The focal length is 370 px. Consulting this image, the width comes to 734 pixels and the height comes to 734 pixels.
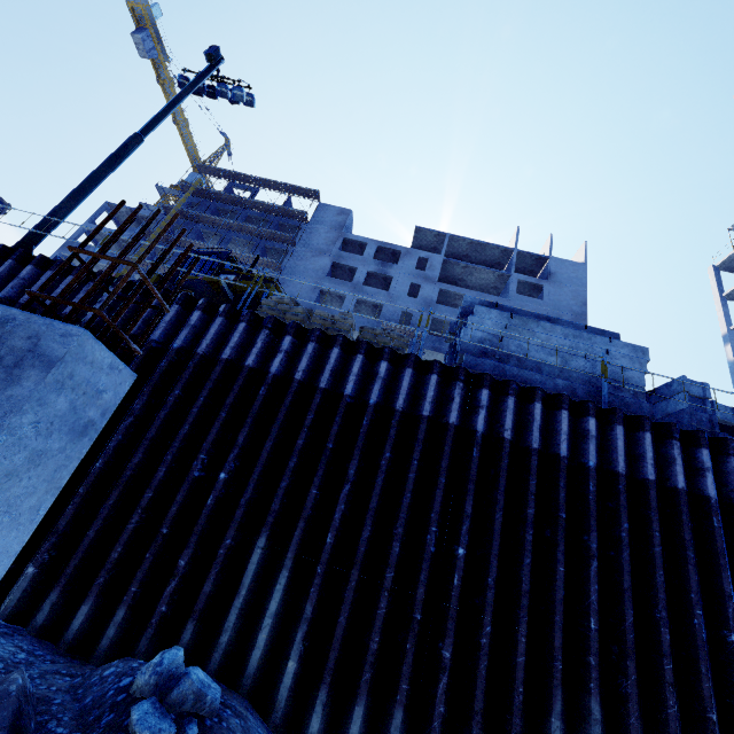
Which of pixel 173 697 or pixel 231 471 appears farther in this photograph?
pixel 231 471

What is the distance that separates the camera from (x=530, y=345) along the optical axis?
27.5 ft

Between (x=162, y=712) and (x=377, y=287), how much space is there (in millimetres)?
41204

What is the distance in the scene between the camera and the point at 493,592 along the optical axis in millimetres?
5430

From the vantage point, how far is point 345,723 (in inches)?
186

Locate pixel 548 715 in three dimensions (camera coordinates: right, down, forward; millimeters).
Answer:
(2386, 4568, 4816)

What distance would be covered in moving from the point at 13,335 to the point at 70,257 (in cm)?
68

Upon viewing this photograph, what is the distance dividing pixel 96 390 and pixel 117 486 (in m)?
4.59

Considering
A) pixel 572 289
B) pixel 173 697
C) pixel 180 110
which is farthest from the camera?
pixel 180 110

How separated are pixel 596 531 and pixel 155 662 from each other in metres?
6.32

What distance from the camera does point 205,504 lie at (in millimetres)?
5852

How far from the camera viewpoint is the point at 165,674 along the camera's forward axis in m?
3.96

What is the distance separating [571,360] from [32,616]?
10456mm

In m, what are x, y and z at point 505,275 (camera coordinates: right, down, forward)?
(15.49, -10.22, 41.12)

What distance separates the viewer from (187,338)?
733cm

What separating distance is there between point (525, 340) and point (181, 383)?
734 centimetres

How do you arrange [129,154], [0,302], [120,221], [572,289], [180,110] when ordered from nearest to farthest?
[0,302]
[129,154]
[572,289]
[120,221]
[180,110]

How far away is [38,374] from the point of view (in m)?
1.99

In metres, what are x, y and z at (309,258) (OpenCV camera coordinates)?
(-6.39, -11.95, 40.47)

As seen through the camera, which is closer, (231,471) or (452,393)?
(231,471)

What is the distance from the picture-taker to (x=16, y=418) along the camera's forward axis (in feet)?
6.20

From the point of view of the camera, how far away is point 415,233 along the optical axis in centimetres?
4456

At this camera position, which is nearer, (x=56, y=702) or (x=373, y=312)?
(x=56, y=702)
